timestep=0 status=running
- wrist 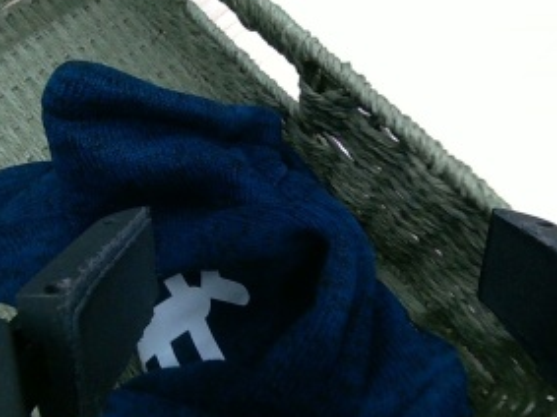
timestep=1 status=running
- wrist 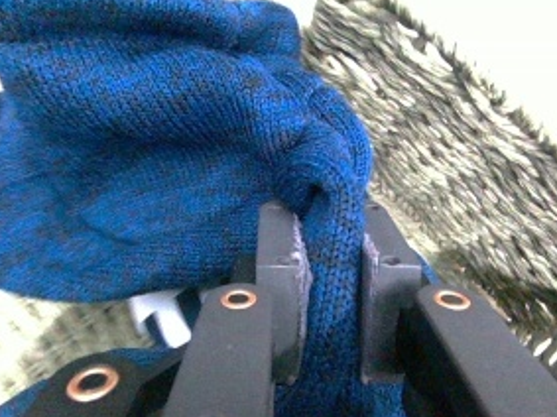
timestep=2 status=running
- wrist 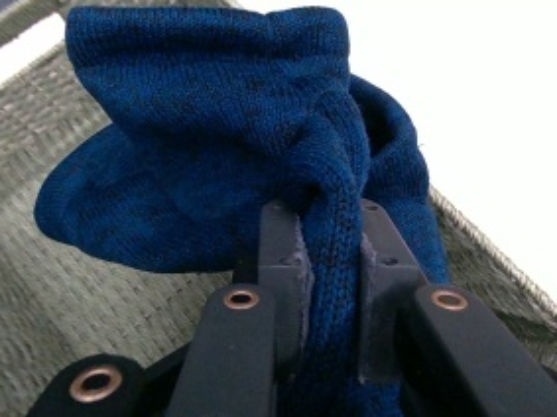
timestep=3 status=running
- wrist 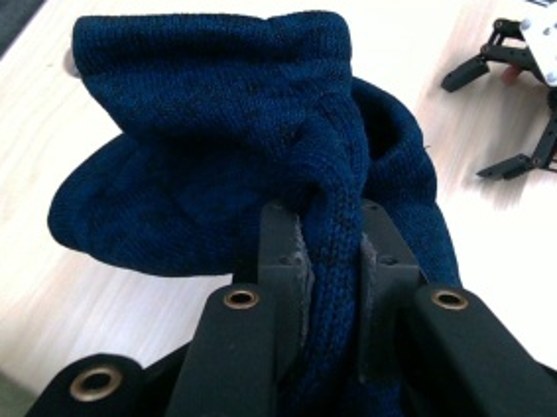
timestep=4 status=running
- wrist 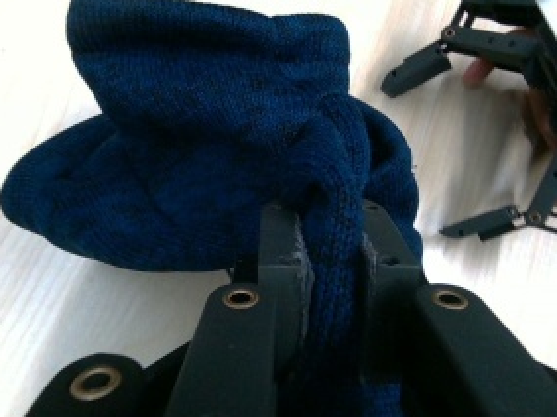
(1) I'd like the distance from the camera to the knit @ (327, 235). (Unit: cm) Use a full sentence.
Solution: The camera depth at the knit @ (327, 235) is 8.7 centimetres.
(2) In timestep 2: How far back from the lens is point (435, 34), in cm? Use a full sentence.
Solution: The depth of point (435, 34) is 39.0 centimetres.
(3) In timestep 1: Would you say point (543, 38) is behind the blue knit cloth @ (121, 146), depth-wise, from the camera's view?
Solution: Yes.
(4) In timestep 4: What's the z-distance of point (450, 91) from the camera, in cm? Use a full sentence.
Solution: Point (450, 91) lies at roughly 28.4 centimetres from the camera.
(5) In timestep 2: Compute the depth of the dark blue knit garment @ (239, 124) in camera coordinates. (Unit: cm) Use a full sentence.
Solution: In camera coordinates, the dark blue knit garment @ (239, 124) has a depth of 10.3 centimetres.
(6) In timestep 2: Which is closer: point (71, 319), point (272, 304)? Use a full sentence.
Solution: Of point (71, 319) and point (272, 304), the lower depth value goes to point (272, 304).
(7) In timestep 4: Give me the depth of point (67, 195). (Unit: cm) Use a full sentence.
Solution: Relative to the camera, point (67, 195) sits at a depth of 15.3 centimetres.
